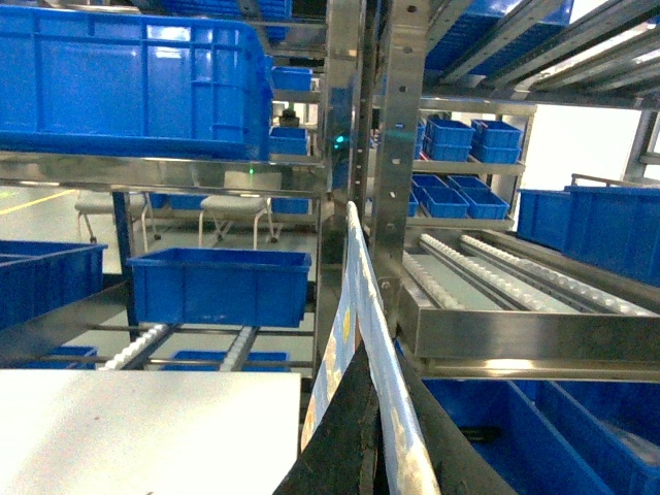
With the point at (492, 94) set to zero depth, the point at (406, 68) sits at -71.1 cm.
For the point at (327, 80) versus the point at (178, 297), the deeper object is the point at (178, 297).
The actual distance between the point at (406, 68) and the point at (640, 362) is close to 54.3 cm.
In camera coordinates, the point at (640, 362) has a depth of 60.2 cm.
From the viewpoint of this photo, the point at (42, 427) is 55.6 cm away.
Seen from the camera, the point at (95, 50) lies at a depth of 54.4 cm.
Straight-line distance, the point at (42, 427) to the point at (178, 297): 55.8 cm.
